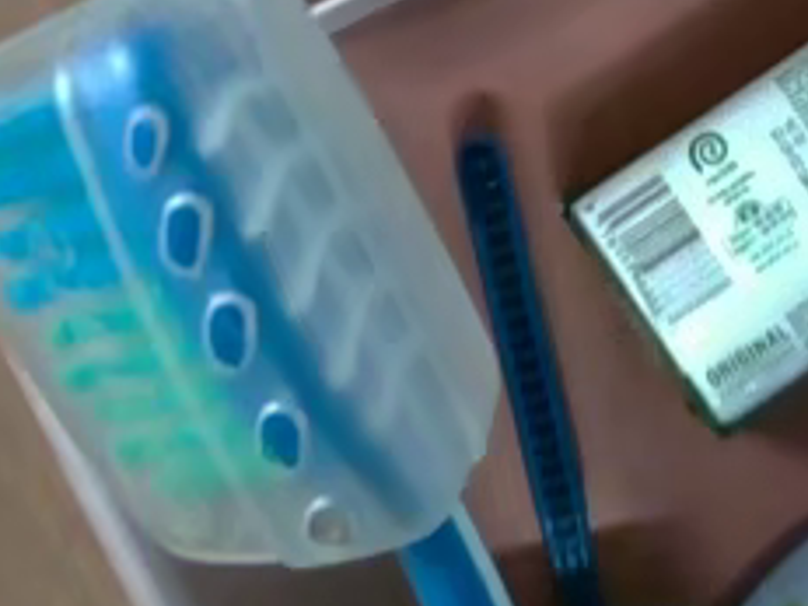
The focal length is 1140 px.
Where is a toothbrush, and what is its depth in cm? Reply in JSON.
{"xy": [187, 229], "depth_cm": 6.4}
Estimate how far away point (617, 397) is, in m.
0.244
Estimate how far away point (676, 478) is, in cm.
24.5
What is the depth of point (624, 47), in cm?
24.4
